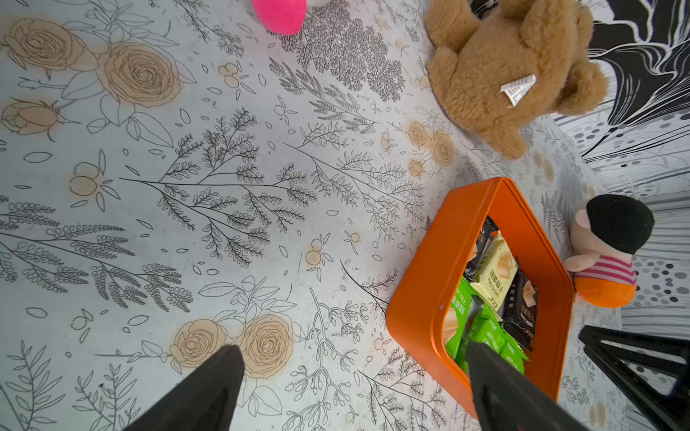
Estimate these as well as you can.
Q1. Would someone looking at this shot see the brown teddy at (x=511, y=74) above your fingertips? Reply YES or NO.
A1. YES

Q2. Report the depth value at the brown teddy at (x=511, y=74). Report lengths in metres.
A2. around 0.237 m

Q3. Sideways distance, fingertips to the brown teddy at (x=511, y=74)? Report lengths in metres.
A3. 0.159 m to the right

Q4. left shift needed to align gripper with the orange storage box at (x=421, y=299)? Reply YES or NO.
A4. NO

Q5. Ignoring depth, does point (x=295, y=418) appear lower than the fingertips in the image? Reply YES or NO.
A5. YES

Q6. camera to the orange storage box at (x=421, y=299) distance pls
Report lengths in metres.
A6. around 0.202 m

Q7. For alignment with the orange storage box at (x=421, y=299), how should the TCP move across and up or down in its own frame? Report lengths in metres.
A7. 0.060 m to the right / 0.060 m down

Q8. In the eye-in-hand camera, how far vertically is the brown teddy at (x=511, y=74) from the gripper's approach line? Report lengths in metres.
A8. 0.097 m up

